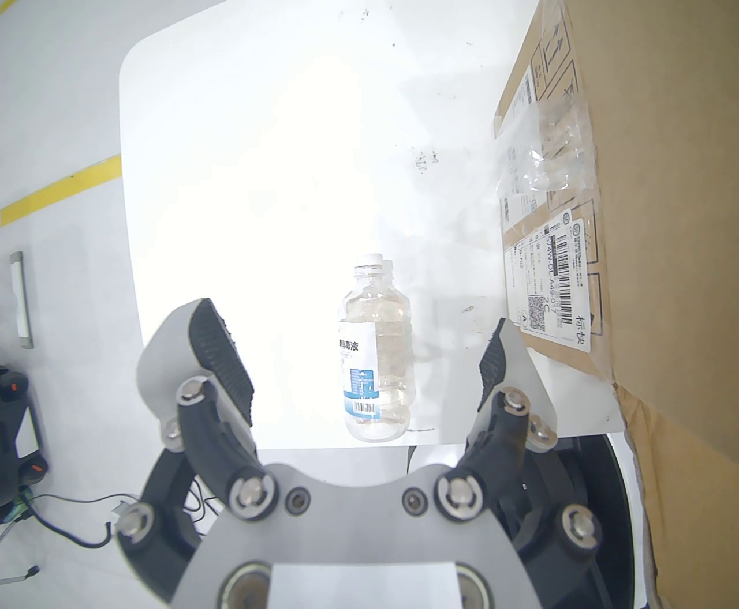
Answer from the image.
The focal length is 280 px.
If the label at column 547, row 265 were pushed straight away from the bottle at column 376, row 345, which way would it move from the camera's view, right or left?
Right.
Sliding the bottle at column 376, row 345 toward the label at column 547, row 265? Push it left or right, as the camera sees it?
Right.
